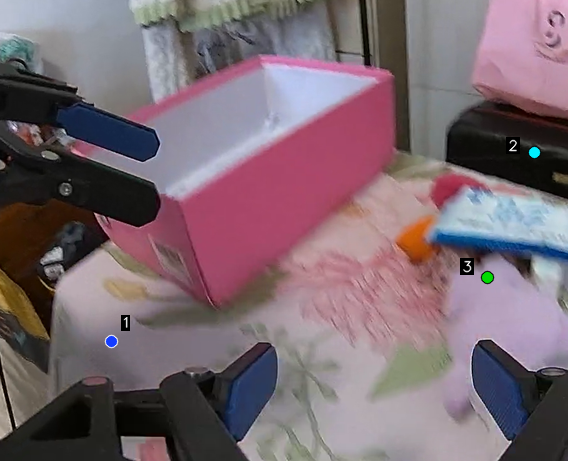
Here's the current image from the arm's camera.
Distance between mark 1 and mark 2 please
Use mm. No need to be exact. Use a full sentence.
distance from mark 1 to mark 2 is roughly 800 millimetres
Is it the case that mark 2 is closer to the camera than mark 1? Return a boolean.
False
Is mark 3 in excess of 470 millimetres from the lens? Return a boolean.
False
